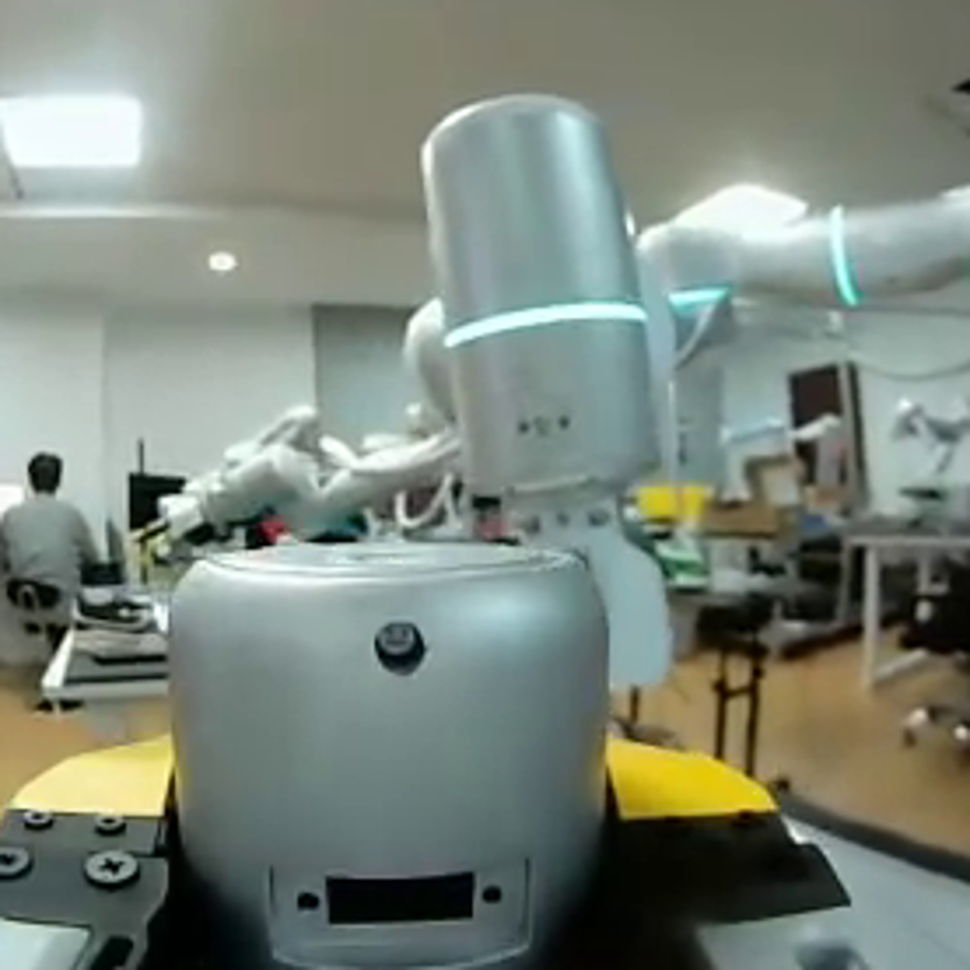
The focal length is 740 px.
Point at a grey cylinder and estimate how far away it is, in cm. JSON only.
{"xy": [523, 194], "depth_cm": 31.9}
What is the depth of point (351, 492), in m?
1.55
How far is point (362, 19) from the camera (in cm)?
227.7
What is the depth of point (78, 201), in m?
3.46
